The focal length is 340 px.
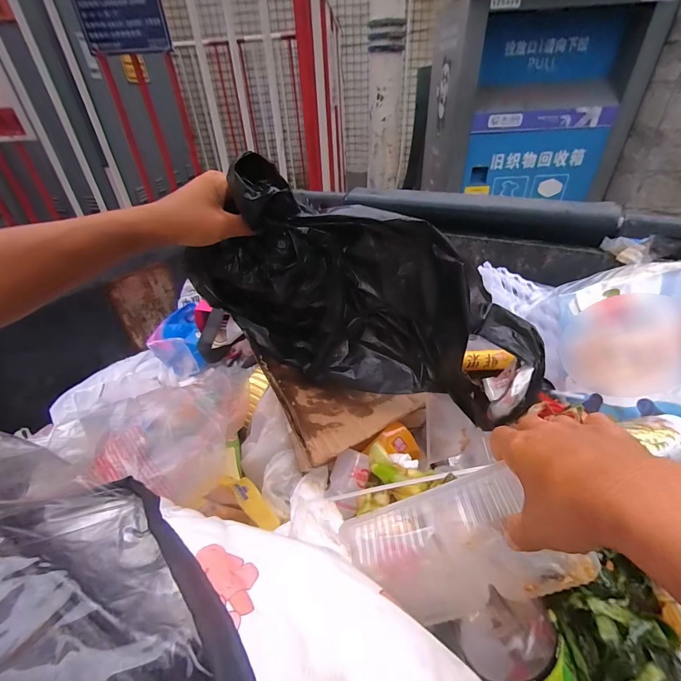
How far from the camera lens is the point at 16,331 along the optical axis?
0.63 m

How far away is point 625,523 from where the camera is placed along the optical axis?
0.427 feet

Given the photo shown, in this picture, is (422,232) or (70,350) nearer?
(422,232)

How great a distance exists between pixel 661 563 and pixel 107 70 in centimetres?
274.0

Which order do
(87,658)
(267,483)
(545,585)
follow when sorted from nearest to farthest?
1. (87,658)
2. (545,585)
3. (267,483)

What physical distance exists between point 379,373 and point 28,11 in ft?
7.07

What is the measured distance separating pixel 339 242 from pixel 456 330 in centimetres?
14.9

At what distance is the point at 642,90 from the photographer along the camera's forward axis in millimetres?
1915

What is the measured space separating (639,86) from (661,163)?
488mm

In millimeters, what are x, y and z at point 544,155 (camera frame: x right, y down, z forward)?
(1247, -1132, 2092)

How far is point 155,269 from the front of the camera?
0.71 m

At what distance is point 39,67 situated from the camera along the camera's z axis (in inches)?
62.86

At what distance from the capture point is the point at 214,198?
0.32 metres

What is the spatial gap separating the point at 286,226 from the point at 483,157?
7.402ft

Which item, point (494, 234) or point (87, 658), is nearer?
point (87, 658)

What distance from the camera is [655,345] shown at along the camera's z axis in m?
0.39

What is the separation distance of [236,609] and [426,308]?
29.9 centimetres

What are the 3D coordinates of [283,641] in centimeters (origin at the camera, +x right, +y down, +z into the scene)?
(-2.6, 13.8, 16.0)

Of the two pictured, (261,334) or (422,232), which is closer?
(422,232)

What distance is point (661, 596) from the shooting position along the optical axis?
289 millimetres

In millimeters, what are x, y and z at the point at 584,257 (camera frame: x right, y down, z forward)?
(392, -134, 552)

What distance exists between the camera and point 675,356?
37.0cm

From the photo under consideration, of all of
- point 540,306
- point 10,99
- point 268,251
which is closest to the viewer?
point 268,251
